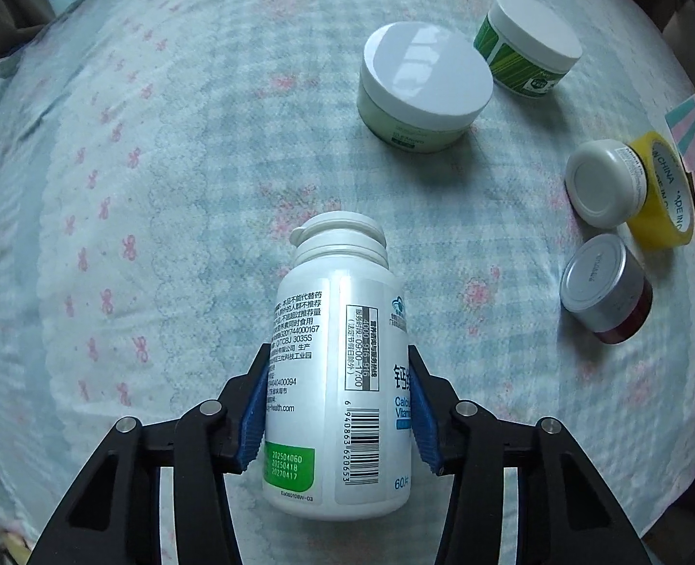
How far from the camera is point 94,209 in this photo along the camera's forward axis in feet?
0.470

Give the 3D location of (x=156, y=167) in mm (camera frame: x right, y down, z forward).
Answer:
(-116, -70, 145)

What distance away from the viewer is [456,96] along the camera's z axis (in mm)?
111

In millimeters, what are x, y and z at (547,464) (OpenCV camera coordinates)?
(51, 46, 52)

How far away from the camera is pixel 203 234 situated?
14.4 centimetres

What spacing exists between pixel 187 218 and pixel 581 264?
0.225 metres

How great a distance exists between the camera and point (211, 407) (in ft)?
0.243

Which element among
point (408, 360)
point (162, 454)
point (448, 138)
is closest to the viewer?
point (162, 454)

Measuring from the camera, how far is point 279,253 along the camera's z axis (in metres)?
0.145

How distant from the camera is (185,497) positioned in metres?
0.044

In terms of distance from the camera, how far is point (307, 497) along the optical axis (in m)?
0.069

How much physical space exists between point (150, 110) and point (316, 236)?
0.537ft

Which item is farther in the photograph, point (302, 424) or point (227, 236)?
point (227, 236)

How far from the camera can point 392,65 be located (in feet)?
0.362

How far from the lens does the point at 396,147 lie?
0.489ft

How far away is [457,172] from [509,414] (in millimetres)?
138

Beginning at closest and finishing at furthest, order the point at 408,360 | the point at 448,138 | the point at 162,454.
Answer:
the point at 162,454 < the point at 408,360 < the point at 448,138

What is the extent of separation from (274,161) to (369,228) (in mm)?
73

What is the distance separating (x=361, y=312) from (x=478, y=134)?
0.135 m

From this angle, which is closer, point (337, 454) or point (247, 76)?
point (337, 454)

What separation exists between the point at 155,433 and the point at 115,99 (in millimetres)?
245

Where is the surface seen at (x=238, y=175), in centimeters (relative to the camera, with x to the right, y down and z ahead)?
(-5.9, -5.7, 14.6)

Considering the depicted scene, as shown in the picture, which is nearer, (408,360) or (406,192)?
(408,360)
